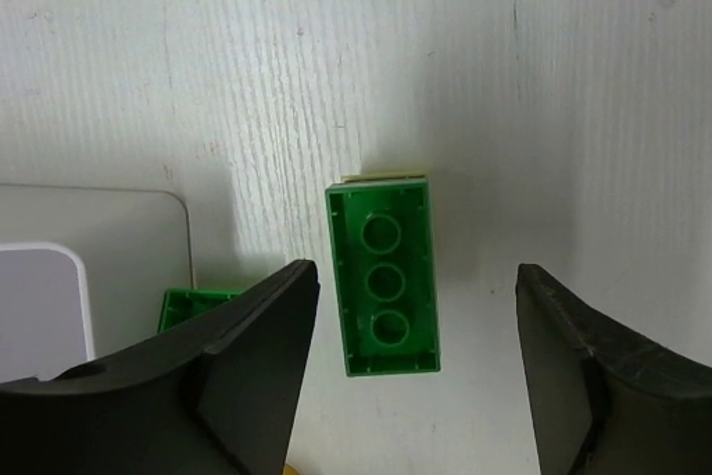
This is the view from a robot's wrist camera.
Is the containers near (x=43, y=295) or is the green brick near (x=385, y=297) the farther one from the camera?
The containers is farther.
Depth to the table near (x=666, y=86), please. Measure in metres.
Close to 0.21 m.
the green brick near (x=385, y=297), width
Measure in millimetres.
I'd estimate 32 mm.
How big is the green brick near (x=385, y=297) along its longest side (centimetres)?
6 cm or so.
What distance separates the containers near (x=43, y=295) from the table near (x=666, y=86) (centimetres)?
I get 27 cm.
